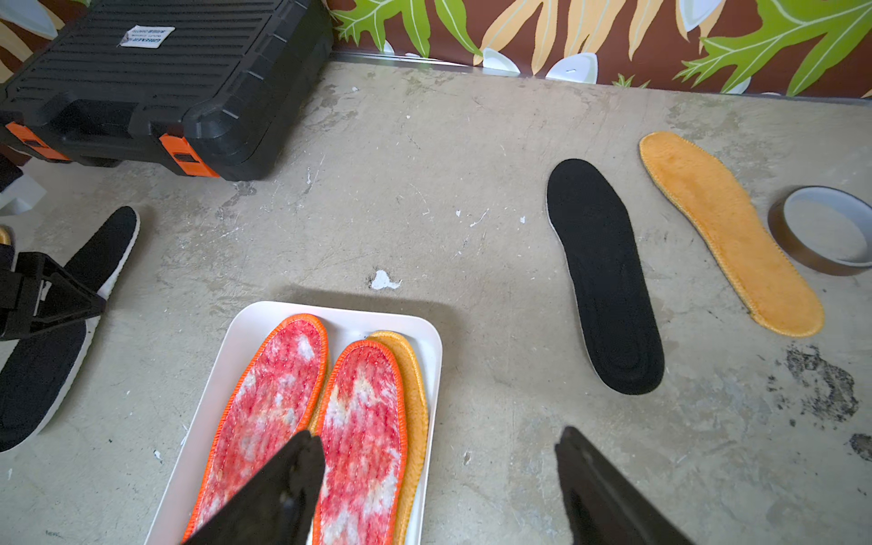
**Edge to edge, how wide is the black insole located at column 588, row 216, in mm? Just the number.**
67

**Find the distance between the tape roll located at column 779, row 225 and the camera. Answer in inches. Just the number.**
11.9

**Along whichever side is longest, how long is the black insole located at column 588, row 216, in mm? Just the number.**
238

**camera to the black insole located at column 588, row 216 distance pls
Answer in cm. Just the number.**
32.3

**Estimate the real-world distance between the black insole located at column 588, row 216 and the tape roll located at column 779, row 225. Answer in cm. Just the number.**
18.0

